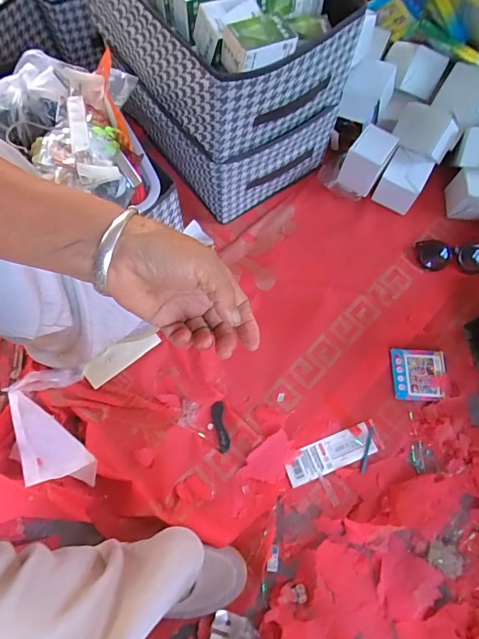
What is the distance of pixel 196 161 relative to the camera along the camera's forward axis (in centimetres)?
69.1

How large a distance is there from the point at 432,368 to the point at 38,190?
2.236 feet

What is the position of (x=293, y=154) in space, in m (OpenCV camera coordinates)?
(0.104, -0.317, 0.741)

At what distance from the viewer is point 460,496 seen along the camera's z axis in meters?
0.617

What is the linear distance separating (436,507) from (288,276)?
0.460 metres

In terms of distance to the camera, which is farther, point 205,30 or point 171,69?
point 171,69

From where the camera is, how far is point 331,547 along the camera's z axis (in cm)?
59.5

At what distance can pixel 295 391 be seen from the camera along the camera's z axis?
26.90 inches

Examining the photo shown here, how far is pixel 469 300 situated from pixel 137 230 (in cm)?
72.6

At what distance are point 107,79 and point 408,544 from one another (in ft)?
2.846

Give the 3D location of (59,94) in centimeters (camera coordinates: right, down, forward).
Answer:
(-26.4, -33.1, 56.6)

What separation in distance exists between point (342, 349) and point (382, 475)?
8.71 inches

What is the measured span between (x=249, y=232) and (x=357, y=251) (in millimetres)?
221

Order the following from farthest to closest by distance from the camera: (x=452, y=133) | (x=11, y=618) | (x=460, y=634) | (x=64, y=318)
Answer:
1. (x=452, y=133)
2. (x=460, y=634)
3. (x=64, y=318)
4. (x=11, y=618)

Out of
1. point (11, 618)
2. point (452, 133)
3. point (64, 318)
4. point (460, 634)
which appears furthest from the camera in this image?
point (452, 133)

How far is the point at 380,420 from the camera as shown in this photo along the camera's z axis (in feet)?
2.196

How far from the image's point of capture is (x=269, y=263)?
0.778 m

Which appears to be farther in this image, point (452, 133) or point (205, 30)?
point (452, 133)

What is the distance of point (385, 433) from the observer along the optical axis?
0.661m

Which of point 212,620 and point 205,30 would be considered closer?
point 205,30

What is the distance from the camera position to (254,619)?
1.829 ft

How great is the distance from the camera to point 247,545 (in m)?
0.589

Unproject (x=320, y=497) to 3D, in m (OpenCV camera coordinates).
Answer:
(0.130, 0.286, 0.622)
